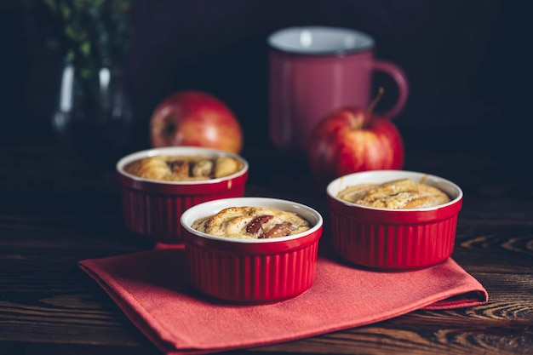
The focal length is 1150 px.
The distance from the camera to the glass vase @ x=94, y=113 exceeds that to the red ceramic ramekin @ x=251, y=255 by 10.1 inches.
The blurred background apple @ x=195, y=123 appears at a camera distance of 38.5 inches.
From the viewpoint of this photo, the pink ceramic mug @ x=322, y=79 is 38.9 inches away.
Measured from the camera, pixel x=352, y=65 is 39.2 inches away.
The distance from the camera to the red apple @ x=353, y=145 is 35.8 inches.
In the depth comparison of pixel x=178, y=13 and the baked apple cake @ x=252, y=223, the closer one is the baked apple cake @ x=252, y=223.
